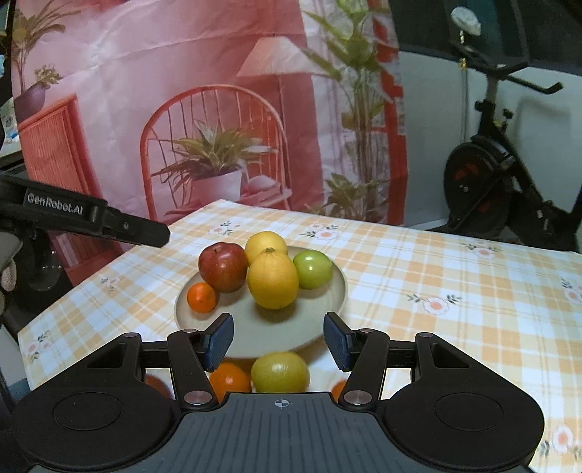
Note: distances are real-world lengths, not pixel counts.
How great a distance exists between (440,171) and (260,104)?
3.828 ft

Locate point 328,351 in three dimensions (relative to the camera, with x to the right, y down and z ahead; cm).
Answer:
(4.8, 9.3, 24.5)

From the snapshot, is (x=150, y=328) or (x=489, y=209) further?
(x=489, y=209)

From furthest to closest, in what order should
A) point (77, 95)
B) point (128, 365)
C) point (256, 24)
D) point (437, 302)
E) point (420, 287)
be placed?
point (256, 24)
point (77, 95)
point (420, 287)
point (437, 302)
point (128, 365)

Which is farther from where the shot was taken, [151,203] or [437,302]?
[151,203]

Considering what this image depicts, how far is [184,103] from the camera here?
58.7 centimetres

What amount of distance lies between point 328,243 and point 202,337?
34.3 centimetres

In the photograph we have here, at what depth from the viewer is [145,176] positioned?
24.87 inches

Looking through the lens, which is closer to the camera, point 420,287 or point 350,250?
point 420,287

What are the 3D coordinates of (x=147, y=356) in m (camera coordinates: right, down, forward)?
(-0.047, 0.036, 0.084)

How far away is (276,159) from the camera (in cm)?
75.9

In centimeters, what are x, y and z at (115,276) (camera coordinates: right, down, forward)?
(-29.4, 4.0, 42.4)

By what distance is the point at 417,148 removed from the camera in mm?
1276

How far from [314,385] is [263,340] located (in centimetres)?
7.2

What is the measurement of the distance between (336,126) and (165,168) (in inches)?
20.86

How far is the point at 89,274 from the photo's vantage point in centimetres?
65.7

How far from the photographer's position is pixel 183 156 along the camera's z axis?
650mm

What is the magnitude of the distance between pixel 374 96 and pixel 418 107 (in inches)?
24.94

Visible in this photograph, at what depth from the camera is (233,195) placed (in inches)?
29.48

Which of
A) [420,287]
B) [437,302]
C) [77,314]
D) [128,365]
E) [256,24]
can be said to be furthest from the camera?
[256,24]

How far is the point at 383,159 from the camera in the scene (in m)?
0.884

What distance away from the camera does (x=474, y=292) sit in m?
0.267

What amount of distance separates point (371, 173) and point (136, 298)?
0.834 m
